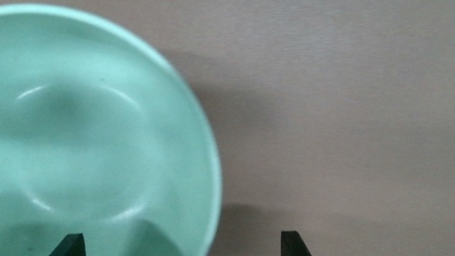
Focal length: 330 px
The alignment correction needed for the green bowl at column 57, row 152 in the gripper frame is 63 millimetres left and 42 millimetres up.
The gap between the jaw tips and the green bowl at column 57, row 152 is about 76 millimetres.
